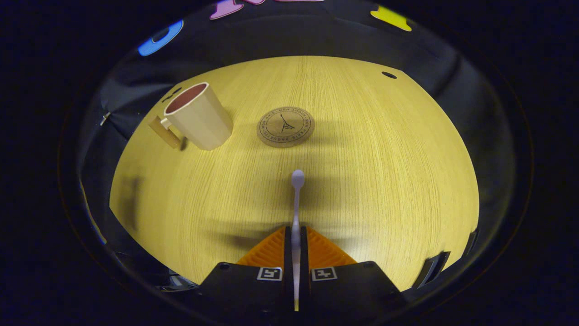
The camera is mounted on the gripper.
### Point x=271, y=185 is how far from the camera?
Approximately 19.1 cm.

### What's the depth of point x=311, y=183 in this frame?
Approximately 18.5 cm.

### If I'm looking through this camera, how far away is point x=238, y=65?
Approximately 42.9 cm.

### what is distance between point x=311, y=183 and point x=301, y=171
Approximately 2.2 cm.

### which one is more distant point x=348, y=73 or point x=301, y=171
Point x=348, y=73.

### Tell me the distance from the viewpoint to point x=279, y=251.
Approximately 9.5 cm.

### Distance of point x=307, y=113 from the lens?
Approximately 24.7 cm.

